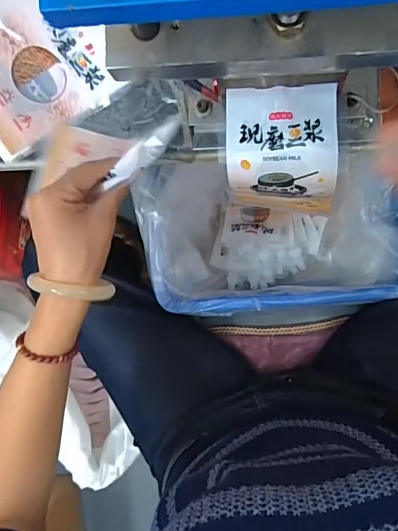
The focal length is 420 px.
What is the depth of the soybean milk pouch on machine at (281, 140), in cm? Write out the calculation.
Edges: (281, 86), (280, 209)
Actual size ≈ 11.5 cm
Apparent size = √((281 − 280)² + (209 − 86)²) = 123 px
Distance from the camera = focal length × actual size ÷ apparent size = 420 × 11.5 ÷ 123 = 39.3 cm
